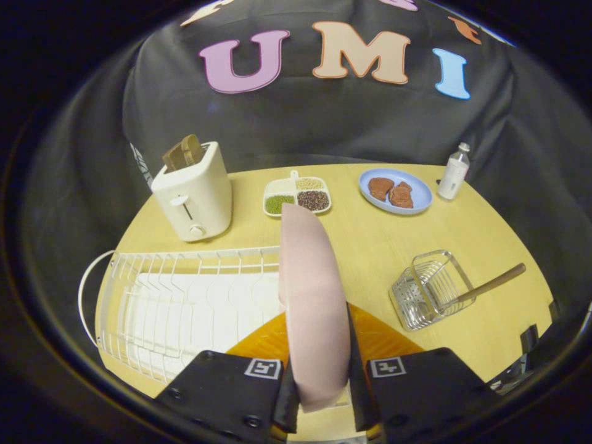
pixel (448, 217)–pixel (349, 113) distance (centimetres): 55
3D dist pixel (443, 180) to pixel (381, 233) (centimetres): 30
deeper of pixel (203, 128) and pixel (443, 180): pixel (203, 128)
distance camera to pixel (448, 217) (centimetres): 43
nearest pick (pixel (349, 113), pixel (469, 235)): pixel (469, 235)
pixel (340, 221) distance from viewpoint (centimetres): 44
